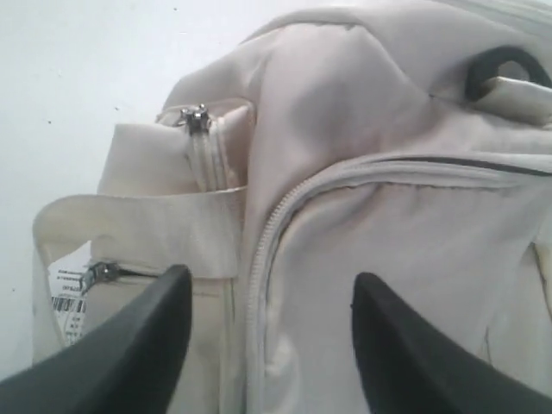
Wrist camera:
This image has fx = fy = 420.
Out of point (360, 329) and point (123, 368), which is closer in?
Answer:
Going with point (123, 368).
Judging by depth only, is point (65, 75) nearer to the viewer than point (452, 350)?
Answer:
No.
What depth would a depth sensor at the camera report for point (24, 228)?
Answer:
Somewhere near 27.0 cm.
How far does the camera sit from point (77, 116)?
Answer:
Estimated at 28.0 cm.
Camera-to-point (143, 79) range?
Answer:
I'd estimate 29.1 cm.
